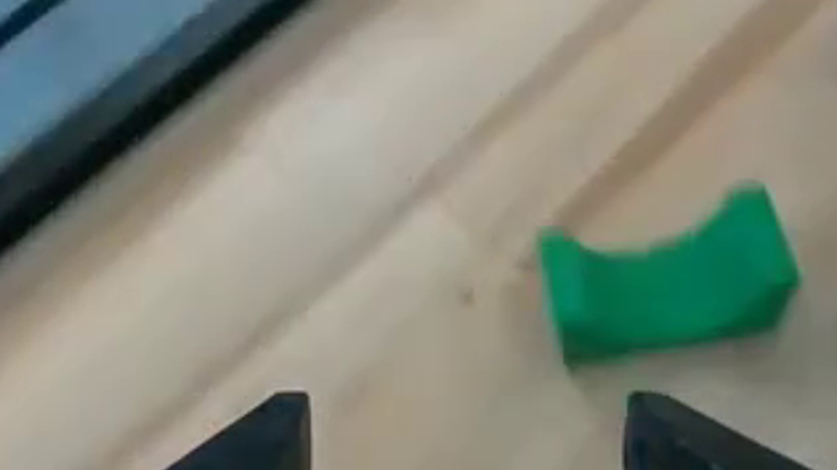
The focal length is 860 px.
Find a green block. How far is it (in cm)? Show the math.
Position in the image: (697, 290)
Edges: (548, 305), (789, 251)
Size in the image = sqrt((789 - 548)**2 + (305 - 251)**2) = 247 px
Physical size ~ 6.0 cm
Distance from the camera = focal length * physical size / size in the image = 860 * 6.0 / 247 = 20.9 cm
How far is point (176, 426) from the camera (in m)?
0.26
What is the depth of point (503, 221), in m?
0.27
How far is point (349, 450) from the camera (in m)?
0.24
